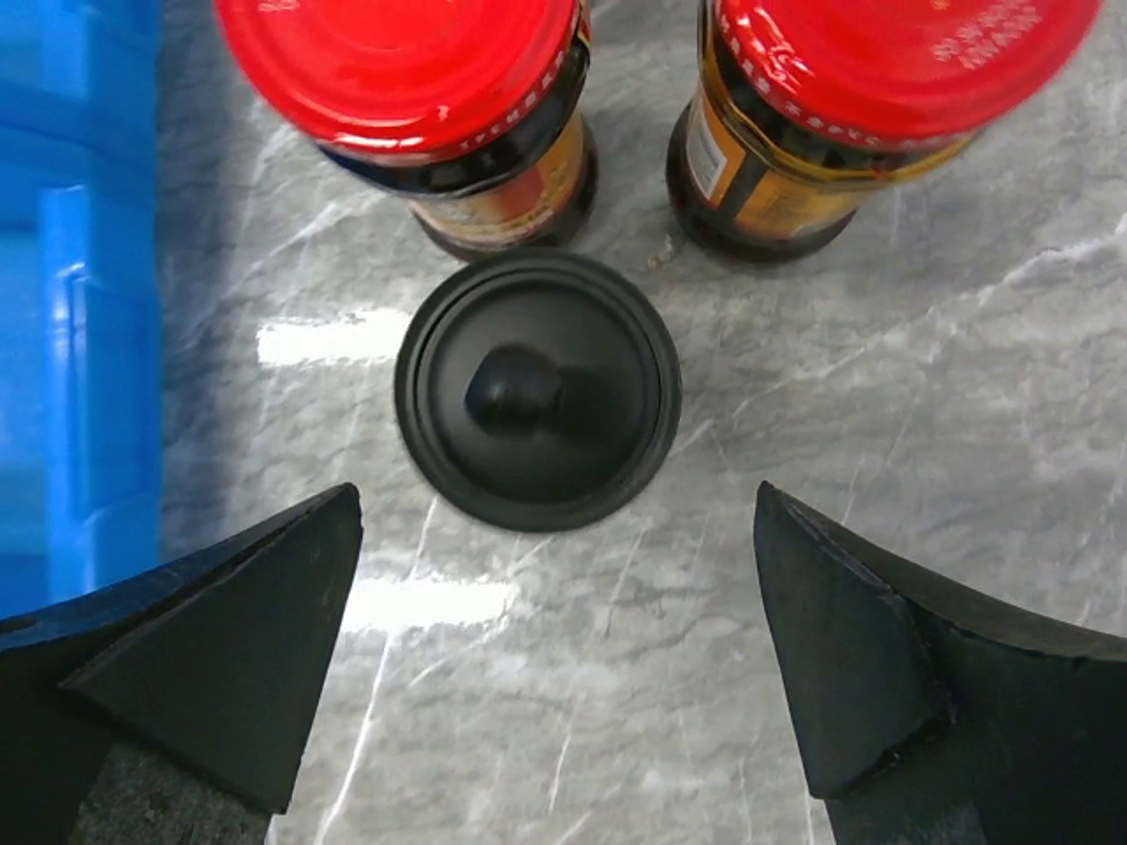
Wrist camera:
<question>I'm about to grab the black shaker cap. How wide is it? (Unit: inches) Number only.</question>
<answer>2.4</answer>
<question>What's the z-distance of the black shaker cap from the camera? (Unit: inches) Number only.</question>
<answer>4.2</answer>
